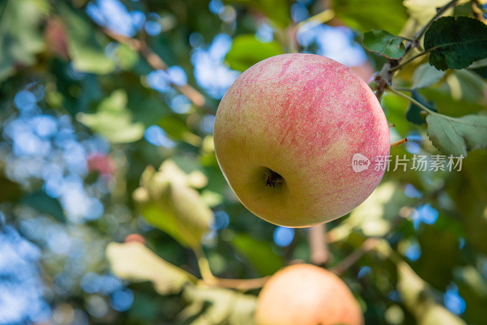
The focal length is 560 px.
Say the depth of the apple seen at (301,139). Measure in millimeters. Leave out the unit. 225
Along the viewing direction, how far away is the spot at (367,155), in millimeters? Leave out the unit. 229
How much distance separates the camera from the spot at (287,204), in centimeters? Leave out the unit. 23.8
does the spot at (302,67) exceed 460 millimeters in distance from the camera no
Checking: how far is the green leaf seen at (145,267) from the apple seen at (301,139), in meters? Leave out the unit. 0.198
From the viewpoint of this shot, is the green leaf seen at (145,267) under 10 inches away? no
